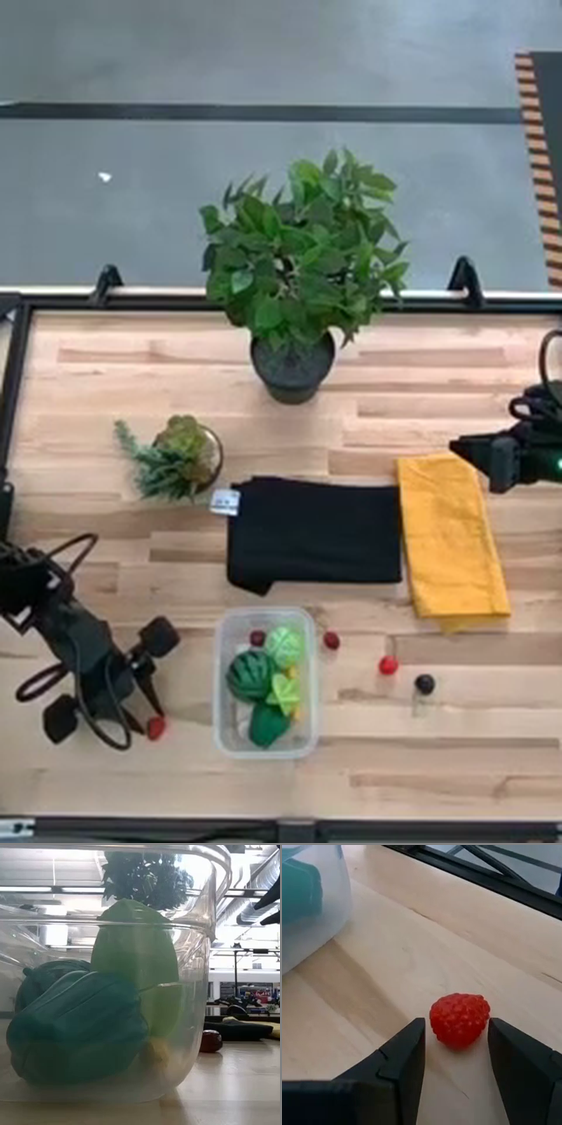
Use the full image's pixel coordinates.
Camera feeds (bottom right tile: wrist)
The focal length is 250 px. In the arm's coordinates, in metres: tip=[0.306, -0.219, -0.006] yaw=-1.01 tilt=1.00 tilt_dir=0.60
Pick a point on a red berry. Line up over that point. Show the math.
Red berry: at (458, 1019)
Spot straight below the gripper: (461, 1030)
Error right in the picture ~ -0.002 m
Error up in the picture ~ 0.001 m
Picture right, in the arm's axes = (cos(yaw), sin(yaw)) = (cos(-1.01), sin(-1.01)) = (0.532, -0.847)
Picture up, in the arm's axes = (-sin(yaw), cos(yaw)) = (0.847, 0.532)
Move = error right * picture right + error up * picture up = -0.002 * (0.532, -0.847) + 0.001 * (0.847, 0.532) = (0.000, 0.002) m
Goal = tip + move = (0.306, -0.219) + (0.000, 0.002) = (0.306, -0.217) m
Length of the move = sqrt(0.000**2 + 0.002**2) = 0.002 m
Lined up to begin with (within 0.02 m)? 0.002 < 0.02, so yes
